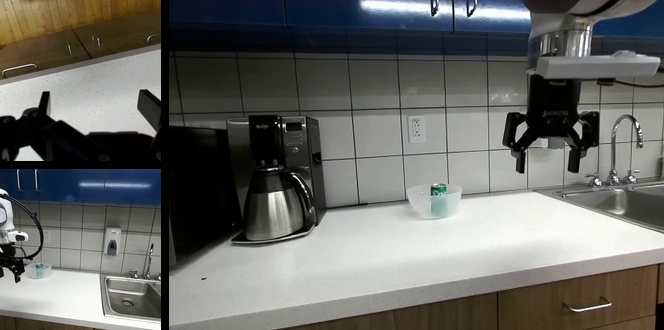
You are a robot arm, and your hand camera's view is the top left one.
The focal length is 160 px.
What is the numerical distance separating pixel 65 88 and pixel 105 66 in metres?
0.105

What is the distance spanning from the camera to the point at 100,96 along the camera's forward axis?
40.6 cm

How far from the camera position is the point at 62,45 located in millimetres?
710

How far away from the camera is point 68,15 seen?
110.8 cm

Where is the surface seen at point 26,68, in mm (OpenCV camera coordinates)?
(-160, -34, 469)

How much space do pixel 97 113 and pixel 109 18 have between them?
0.907 m

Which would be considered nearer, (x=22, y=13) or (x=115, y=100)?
(x=115, y=100)

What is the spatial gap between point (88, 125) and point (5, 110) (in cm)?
21.7

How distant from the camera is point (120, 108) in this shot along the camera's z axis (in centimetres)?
43.1

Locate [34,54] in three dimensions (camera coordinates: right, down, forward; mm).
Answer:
(-190, -108, 666)

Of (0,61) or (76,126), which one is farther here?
(0,61)

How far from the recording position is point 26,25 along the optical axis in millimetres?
1098

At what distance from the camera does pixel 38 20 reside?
3.599 feet

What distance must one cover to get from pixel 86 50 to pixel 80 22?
63.9cm

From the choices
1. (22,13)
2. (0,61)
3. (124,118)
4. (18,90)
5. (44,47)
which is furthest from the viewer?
(22,13)

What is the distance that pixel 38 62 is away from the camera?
1.841 ft

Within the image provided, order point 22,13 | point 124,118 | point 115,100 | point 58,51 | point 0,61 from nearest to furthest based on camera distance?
point 115,100
point 124,118
point 58,51
point 0,61
point 22,13

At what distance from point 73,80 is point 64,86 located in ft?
0.086

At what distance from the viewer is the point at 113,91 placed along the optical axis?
406mm

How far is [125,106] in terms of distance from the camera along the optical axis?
0.430 meters

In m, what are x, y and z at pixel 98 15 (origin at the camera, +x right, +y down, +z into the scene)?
(0.123, -0.443, 1.135)

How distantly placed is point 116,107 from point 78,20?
0.859 metres

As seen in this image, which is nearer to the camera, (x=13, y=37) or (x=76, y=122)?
(x=76, y=122)
